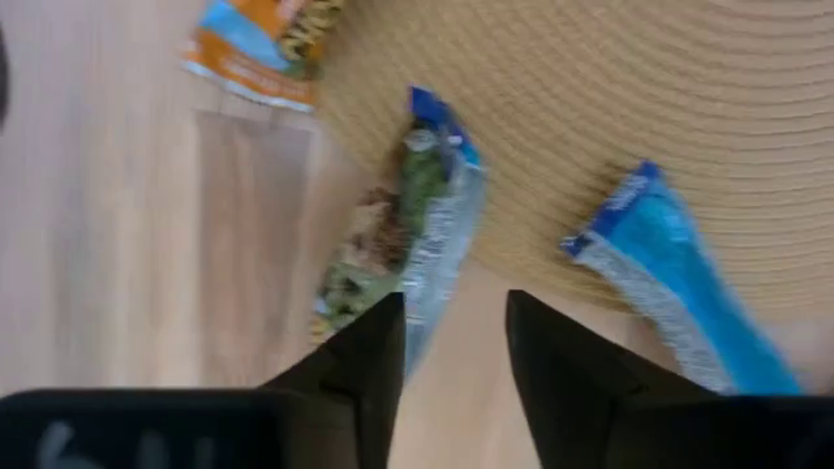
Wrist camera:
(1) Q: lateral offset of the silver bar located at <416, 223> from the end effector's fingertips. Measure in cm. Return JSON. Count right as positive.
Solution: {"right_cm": -1.1}
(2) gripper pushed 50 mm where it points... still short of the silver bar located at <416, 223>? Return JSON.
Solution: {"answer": false}
